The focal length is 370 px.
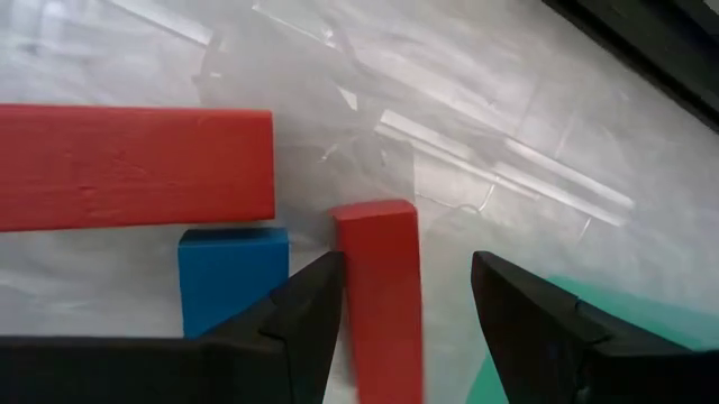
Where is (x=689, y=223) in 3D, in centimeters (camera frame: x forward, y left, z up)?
(17.0, -15.4, -0.8)

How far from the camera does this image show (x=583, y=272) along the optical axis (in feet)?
0.522

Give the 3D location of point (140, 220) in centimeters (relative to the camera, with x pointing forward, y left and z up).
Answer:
(9.2, 5.6, -0.4)

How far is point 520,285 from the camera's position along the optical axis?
7.9 cm

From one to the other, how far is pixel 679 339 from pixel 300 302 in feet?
0.724

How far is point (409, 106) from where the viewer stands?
119mm

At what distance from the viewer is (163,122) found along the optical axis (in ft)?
0.289

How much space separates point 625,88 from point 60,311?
0.686 feet

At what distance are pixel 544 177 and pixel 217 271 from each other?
12.1 centimetres

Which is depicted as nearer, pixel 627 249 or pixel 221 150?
pixel 221 150

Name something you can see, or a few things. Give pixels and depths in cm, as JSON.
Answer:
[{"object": "red block", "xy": [380, 285], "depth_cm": 11.3}]

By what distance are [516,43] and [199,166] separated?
4.28 inches

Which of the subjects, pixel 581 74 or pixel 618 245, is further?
pixel 618 245

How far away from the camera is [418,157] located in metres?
0.124

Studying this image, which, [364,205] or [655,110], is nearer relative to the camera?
[364,205]

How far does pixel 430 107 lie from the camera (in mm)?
121

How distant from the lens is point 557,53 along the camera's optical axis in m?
0.128

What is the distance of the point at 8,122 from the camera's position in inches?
3.15
